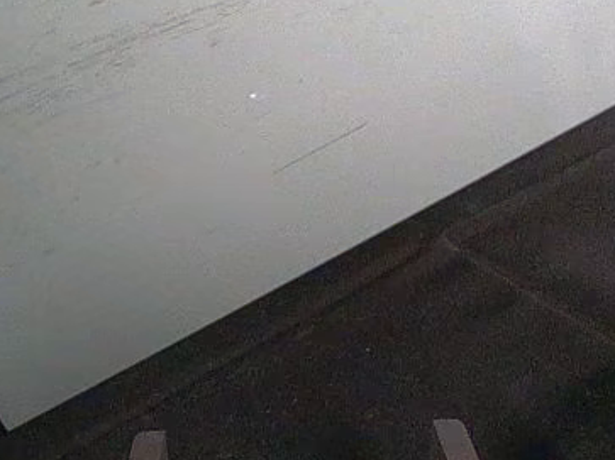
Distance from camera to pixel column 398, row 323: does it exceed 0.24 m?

yes

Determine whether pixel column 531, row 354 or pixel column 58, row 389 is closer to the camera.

pixel column 531, row 354

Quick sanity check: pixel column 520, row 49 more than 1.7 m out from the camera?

no

